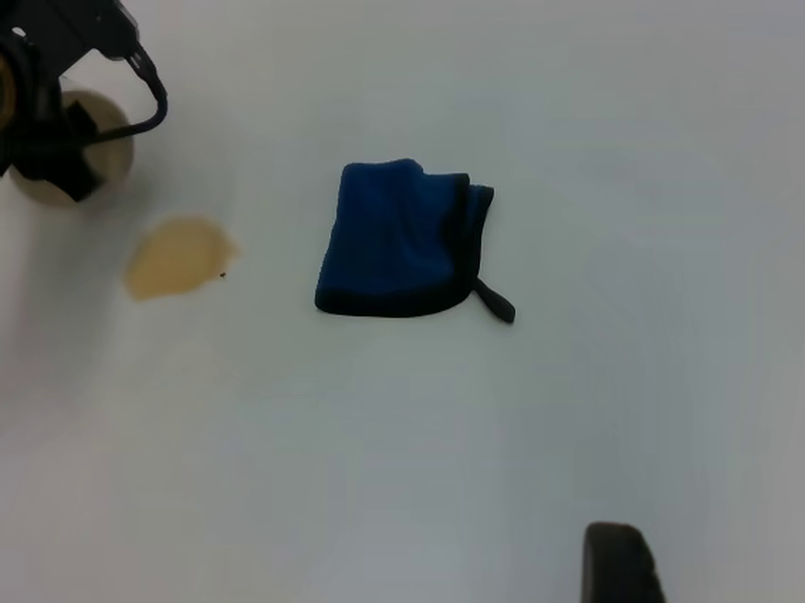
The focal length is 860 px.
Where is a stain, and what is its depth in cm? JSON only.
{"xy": [178, 256], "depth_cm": 60.2}
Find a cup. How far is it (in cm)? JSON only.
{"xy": [107, 158], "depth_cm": 59.8}
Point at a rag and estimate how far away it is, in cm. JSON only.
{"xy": [399, 234], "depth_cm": 59.0}
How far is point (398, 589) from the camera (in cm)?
47.2
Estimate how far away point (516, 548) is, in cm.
48.1
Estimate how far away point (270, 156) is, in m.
0.65
